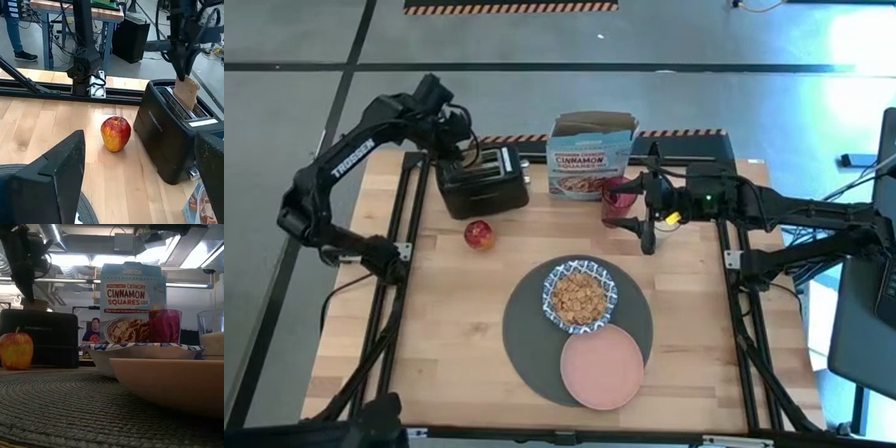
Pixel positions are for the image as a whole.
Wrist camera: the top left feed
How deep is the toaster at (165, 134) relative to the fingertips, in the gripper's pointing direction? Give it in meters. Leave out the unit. 0.330
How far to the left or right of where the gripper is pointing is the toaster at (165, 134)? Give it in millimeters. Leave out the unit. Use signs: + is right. 90
